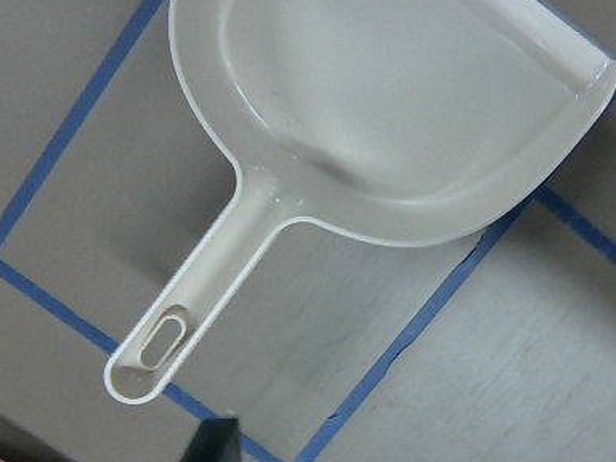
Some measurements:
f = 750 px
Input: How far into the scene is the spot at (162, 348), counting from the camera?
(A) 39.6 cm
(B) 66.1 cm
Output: A
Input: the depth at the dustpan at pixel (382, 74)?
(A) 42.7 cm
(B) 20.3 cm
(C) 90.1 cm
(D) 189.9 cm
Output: A
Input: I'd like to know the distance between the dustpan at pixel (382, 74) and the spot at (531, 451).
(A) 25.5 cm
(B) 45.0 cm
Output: A
